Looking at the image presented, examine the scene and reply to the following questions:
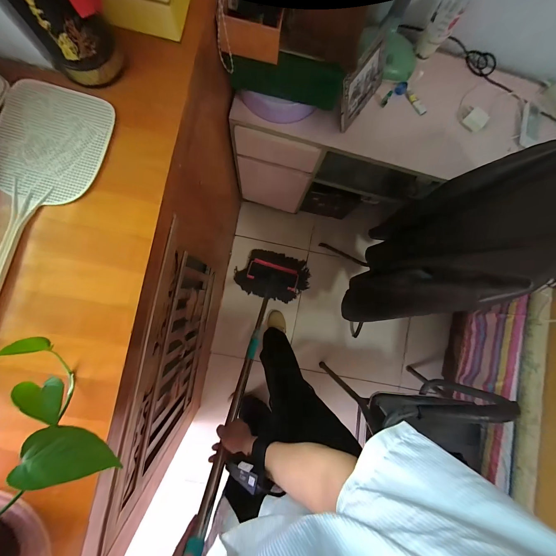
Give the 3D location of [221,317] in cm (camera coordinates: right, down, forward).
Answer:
(-28.6, 20.3, 128.6)

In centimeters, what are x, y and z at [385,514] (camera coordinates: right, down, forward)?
(8.6, 18.9, 20.1)

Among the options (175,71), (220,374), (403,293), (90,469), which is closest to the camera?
(90,469)

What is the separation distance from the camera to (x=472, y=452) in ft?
3.191

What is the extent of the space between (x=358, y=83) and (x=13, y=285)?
833 mm

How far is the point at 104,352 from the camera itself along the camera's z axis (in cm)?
34.3

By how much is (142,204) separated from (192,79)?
0.706 ft

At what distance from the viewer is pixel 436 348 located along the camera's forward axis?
1397 millimetres

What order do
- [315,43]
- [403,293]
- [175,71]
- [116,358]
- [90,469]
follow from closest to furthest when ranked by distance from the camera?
[90,469]
[116,358]
[175,71]
[315,43]
[403,293]

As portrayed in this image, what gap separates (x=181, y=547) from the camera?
15.98 inches

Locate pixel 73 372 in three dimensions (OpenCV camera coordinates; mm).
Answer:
(-273, 126, 337)

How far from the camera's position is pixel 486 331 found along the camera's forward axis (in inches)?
40.04

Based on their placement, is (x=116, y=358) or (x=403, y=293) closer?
(x=116, y=358)

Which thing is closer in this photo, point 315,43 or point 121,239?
point 121,239

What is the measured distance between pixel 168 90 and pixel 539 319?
121.9 cm

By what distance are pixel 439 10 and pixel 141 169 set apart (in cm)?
88.1

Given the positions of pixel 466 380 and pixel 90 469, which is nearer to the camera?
pixel 90 469

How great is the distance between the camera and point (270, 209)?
1.295 m

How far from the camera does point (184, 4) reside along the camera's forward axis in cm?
37.0

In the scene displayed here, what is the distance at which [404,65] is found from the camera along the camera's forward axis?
0.837 meters

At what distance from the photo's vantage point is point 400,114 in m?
0.772

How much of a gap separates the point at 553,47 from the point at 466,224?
711 millimetres

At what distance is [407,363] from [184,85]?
153.4 cm
